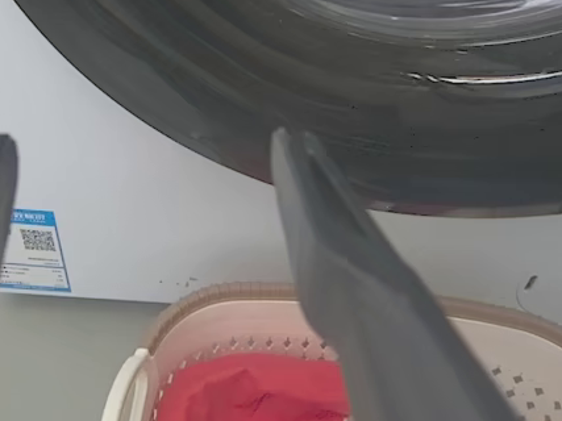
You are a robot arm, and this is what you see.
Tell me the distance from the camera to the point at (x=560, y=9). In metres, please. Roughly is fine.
0.36

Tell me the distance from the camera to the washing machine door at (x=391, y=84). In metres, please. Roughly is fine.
0.36

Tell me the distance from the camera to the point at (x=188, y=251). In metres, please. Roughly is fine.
0.52

